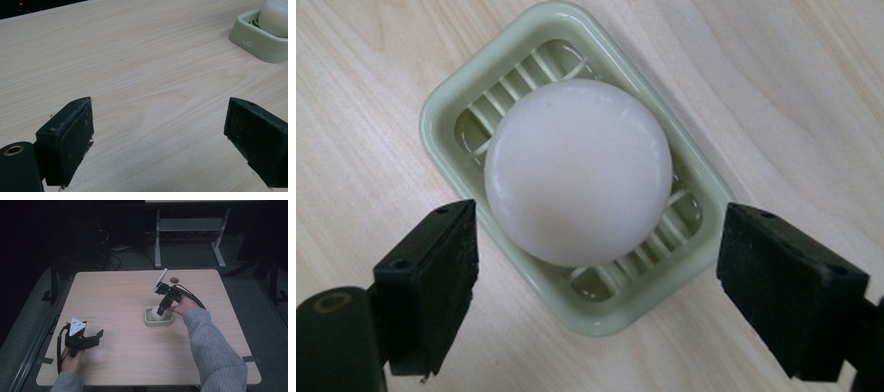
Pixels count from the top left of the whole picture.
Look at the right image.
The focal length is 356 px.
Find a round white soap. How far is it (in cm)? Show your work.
Pixel: (579, 169)
Edge pixels: (500, 121), (655, 224)
Apparent span = √((655 − 500)² + (224 − 121)²) = 186 px
Actual span ≈ 6.1 cm
Distance from the camera = focal length × actual span ÷ apparent span = 356 × 6.1 ÷ 186 = 11.7 cm
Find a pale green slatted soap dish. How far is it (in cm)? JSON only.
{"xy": [450, 98], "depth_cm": 13.7}
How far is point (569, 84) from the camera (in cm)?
11.3
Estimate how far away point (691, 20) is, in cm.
15.8
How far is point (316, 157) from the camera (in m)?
0.178
